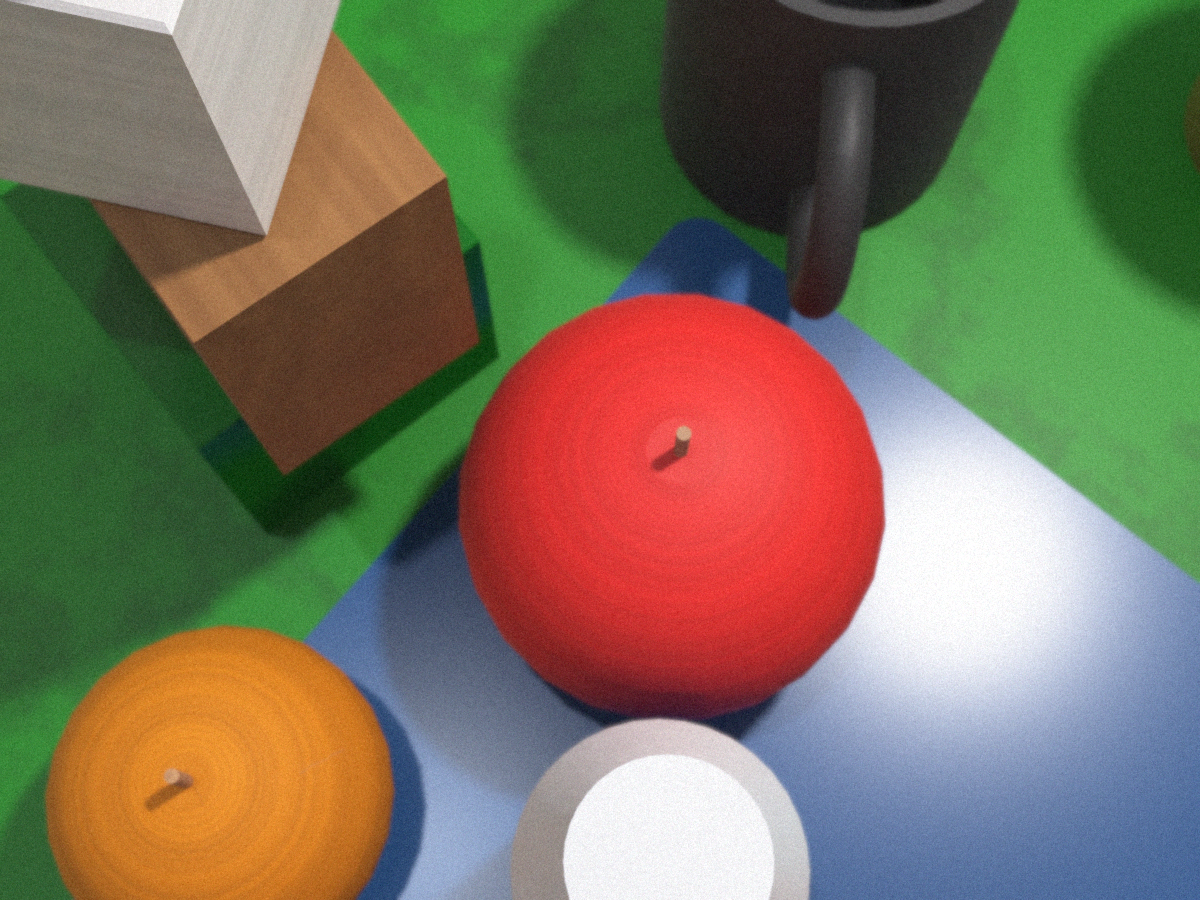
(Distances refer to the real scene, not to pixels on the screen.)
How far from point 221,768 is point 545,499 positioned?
0.240ft

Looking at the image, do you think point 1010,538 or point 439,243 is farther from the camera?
point 1010,538

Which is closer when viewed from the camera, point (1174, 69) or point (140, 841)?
point (140, 841)

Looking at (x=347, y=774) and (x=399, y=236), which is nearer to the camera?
(x=399, y=236)

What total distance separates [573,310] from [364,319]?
0.118 metres

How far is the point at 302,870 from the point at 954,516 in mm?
159

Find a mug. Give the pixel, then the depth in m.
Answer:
[769,115], 0.325 m

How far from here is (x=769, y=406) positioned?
28.5 cm

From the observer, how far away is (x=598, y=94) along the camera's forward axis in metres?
0.385

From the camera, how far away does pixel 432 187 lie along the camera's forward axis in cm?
23.3

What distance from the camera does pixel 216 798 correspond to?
11.01 inches

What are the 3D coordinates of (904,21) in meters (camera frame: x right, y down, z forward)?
(0.054, -0.076, 0.286)

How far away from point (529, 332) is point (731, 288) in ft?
0.155

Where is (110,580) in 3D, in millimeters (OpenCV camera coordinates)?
(-106, 28, 351)

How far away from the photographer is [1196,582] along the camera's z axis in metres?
0.351

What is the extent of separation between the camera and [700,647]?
11.14 inches

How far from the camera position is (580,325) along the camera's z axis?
30.2cm

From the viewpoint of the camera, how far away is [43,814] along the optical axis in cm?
33.7
